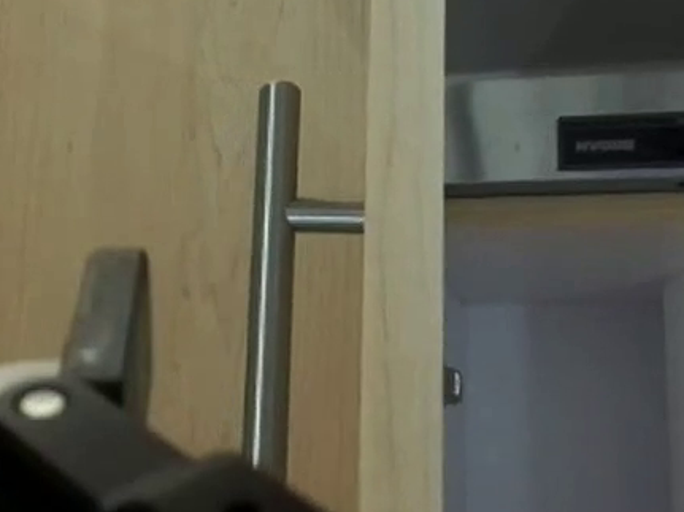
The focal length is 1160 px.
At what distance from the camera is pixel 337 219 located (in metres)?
0.315

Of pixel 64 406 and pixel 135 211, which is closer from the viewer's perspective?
pixel 64 406

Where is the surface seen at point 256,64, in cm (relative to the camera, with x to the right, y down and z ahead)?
(-5.1, -11.3, 67.8)

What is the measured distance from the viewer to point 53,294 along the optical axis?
67.4 centimetres

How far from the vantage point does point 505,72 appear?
0.645 m

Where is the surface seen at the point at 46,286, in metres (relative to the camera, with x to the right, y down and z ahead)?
(-0.174, 0.018, 0.676)

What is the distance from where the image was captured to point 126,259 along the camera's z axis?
0.148m

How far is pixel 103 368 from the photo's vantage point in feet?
0.407

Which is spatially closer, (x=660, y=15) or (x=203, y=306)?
(x=660, y=15)

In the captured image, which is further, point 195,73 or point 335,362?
point 195,73

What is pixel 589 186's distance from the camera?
630 millimetres

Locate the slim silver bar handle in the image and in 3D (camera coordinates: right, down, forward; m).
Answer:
(270, 273), at (-0.019, 0.004, 0.309)

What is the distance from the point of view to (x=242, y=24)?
0.684 metres

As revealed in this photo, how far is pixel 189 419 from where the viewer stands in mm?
647

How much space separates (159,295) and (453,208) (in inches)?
6.82

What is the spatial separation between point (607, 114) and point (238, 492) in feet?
1.854

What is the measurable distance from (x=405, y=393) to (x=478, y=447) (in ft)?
2.056

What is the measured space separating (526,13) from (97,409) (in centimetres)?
52.7
